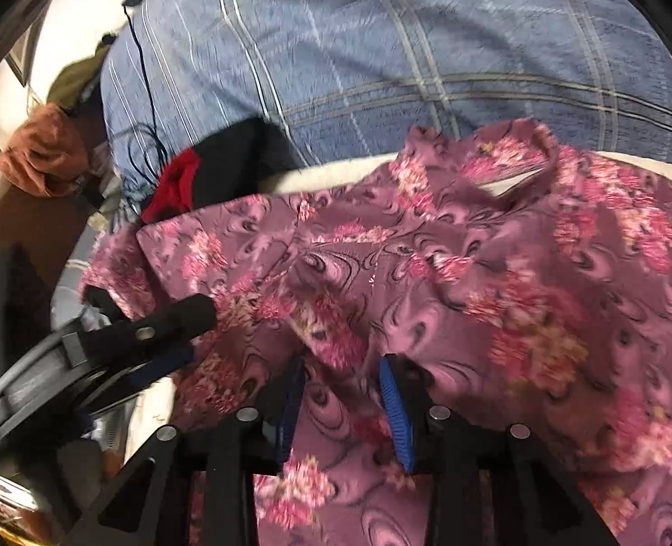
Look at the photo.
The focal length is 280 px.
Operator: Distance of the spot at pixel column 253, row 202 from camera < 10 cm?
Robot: No
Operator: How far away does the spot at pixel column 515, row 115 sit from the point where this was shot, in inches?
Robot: 6 in
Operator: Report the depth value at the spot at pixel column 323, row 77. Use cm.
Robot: 20 cm
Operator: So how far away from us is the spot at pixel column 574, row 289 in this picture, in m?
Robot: 0.09 m
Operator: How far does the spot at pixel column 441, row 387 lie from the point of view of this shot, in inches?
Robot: 4 in
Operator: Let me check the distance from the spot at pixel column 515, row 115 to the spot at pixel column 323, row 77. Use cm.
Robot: 16 cm
